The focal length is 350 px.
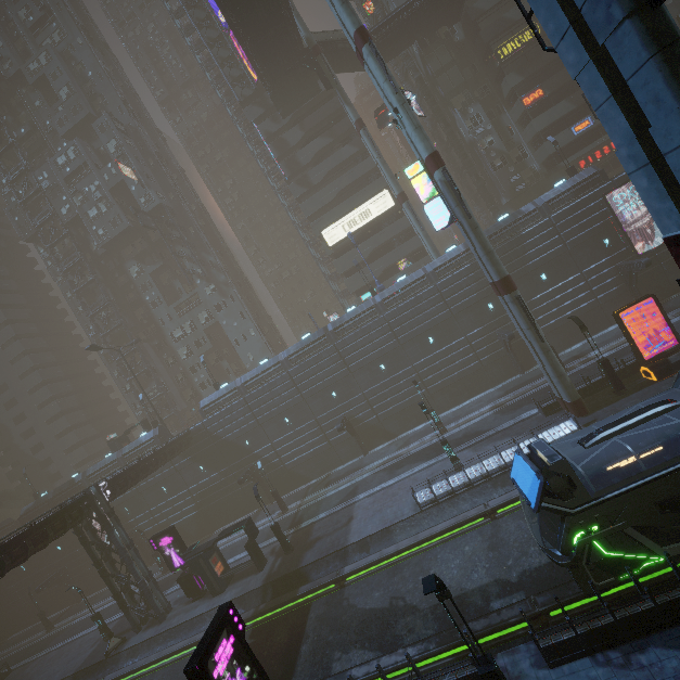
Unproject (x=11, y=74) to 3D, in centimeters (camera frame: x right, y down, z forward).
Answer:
(-5013, -4050, 5322)

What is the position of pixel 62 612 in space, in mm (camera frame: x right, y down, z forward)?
(-35505, 34828, 44247)

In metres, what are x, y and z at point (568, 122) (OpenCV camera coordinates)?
(26.68, -25.40, 40.56)

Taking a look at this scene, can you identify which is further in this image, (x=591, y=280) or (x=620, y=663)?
(x=591, y=280)

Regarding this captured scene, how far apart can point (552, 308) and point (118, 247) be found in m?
60.4

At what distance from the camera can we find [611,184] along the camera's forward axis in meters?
31.8

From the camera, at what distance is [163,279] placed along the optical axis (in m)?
56.0

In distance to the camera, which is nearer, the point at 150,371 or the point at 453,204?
the point at 453,204

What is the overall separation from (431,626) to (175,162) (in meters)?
70.4

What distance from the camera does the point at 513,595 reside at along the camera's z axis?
1475 centimetres

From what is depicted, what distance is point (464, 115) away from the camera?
4315cm

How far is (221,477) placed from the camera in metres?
40.1

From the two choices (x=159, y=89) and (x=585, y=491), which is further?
(x=159, y=89)

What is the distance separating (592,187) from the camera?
32.4m

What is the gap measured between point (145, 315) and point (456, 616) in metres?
56.3

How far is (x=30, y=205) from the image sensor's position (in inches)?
2223

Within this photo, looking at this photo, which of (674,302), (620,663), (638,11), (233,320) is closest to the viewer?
(638,11)

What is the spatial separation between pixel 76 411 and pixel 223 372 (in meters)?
29.4

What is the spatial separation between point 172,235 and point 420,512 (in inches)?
1929

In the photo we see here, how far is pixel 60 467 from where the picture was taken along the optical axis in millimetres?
60393

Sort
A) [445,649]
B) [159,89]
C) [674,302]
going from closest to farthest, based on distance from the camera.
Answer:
[445,649], [674,302], [159,89]

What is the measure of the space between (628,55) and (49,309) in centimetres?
8653

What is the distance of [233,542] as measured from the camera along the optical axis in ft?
113
